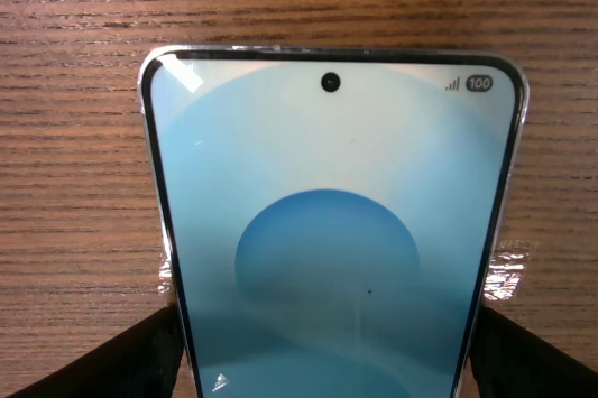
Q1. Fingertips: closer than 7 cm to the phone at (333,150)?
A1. Yes.

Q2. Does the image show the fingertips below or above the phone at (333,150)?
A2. Below.

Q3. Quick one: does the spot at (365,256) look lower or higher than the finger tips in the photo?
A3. Higher.

